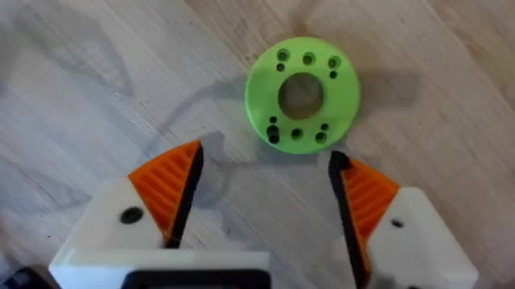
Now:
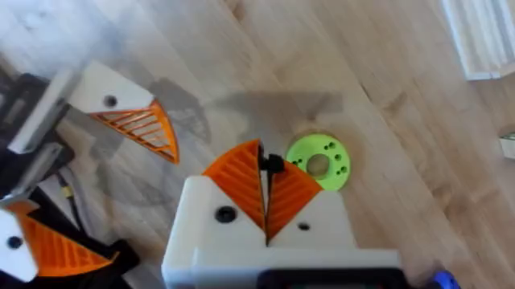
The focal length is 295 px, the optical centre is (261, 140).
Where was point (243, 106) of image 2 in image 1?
[174, 22]
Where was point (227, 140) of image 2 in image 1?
[158, 88]
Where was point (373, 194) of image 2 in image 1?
[426, 149]
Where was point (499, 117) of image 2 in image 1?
out of view
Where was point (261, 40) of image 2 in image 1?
out of view
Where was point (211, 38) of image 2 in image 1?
out of view
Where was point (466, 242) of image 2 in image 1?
out of view
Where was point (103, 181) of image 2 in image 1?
out of view
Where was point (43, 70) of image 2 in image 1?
out of view
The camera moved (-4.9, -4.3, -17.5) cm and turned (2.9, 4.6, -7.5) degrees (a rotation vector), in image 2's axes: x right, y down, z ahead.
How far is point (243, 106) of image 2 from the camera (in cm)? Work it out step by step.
Match in image 1: (174, 22)
Lens distortion: small
Corrected for the turn = (174, 22) rotated by (-2.9, -4.6, 7.5) degrees = (165, 24)
Shift in y = 24 − 106 = -82 px
Pixels from centre = 24 − 140 = -116 px
Depth = (focal length × move down − pixels from centre × move ahead) / shift = (295 × (-4.3) − (-116) × (-17.5)) / (-82) = (-1268.5 − 2030) / (-82) = -3298.5 / (-82) = 40.2 cm
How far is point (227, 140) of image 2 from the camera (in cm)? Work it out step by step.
Match in image 1: (158, 88)
Lens distortion: small
Corrected for the turn = (158, 88) rotated by (-2.9, -4.6, 7.5) degrees = (139, 87)
Shift in x = 139 − 227 = -88 px
Pixels from centre = 139 − 261 = -122 px
Depth = (focal length × move right − pixels from centre × move ahead) / shift = (295 × (-4.9) − (-122) × (-17.5)) / (-88) = (-1445.5 − 2135) / (-88) = -3580.5 / (-88) = 40.7 cm
